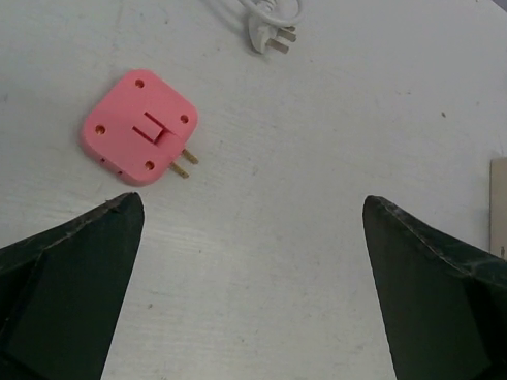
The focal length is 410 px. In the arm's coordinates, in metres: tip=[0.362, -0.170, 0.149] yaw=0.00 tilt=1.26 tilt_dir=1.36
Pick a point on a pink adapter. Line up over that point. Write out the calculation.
Pink adapter: at (139, 129)
Where the gripper would land: (143, 239)
Error right in the image ~ -0.014 m
Error up in the image ~ 0.065 m
Image right, in the arm's axes = (cos(yaw), sin(yaw)) = (cos(0.00), sin(0.00)) = (1.000, 0.000)
Image up, in the arm's axes = (-sin(yaw), cos(yaw)) = (0.000, 1.000)
Move = error right * image right + error up * image up = -0.014 * (1.000, 0.000) + 0.065 * (0.000, 1.000) = (-0.014, 0.065) m
Target = tip + move = (0.362, -0.170) + (-0.014, 0.065) = (0.348, -0.105) m
Distance to move = sqrt((-0.014)**2 + 0.065**2) = 0.066 m
Lined up to begin with (within 0.02 m)? 0.066 >= 0.02, so no
